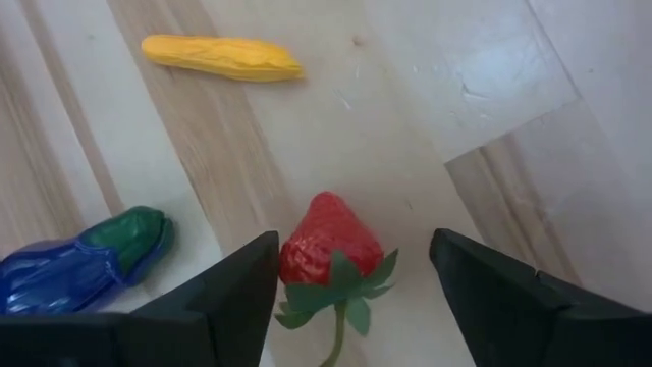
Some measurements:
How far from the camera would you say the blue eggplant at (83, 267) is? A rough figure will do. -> 12 centimeters
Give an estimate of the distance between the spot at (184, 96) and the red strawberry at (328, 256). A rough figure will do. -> 9 centimeters
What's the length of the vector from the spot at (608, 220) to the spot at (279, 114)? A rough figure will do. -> 11 centimeters
